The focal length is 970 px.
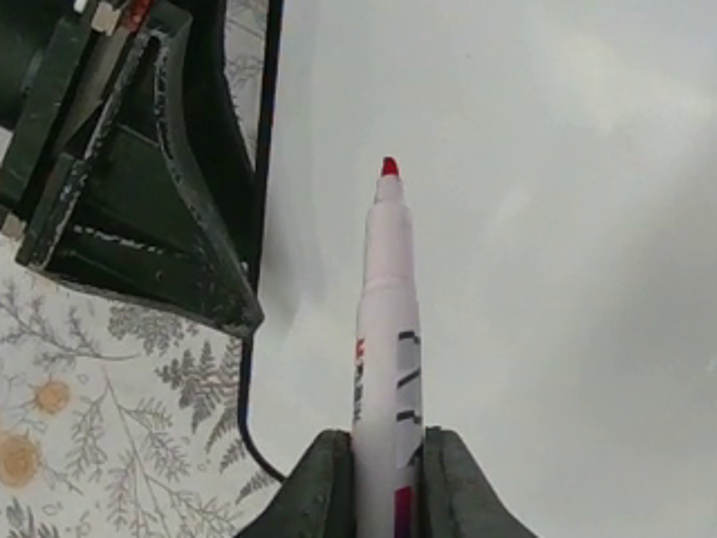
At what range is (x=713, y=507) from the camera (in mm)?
300

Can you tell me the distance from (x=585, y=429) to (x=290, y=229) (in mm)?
129

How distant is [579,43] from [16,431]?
1.276 ft

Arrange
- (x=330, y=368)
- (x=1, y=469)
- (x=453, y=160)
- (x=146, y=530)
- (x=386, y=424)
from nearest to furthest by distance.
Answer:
(x=386, y=424)
(x=453, y=160)
(x=330, y=368)
(x=146, y=530)
(x=1, y=469)

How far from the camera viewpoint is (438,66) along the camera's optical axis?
28.8 centimetres

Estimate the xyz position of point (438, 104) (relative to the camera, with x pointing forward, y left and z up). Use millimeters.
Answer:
(294, -24, 49)

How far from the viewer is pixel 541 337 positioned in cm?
31.2

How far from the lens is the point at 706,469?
0.29 m

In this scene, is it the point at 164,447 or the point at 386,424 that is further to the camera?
the point at 164,447

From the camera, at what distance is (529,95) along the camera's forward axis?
0.27m

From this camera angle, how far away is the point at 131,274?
0.34 metres

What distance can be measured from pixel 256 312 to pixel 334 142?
7.0 centimetres

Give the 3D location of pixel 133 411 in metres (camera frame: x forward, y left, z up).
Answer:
(0.506, 0.117, -0.075)

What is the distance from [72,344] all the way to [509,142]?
1.057ft

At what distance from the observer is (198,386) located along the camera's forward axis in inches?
19.58

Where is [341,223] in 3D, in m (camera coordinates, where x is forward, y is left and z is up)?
(0.343, 0.006, 0.016)

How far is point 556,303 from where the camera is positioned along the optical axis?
0.30 m

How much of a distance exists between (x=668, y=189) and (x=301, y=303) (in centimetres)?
16.1

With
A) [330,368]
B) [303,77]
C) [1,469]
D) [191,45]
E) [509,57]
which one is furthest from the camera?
[1,469]

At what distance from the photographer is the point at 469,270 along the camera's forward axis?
31.6cm

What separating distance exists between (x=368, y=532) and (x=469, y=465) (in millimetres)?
15

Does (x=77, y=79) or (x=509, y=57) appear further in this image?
(x=77, y=79)

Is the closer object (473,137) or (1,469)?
(473,137)
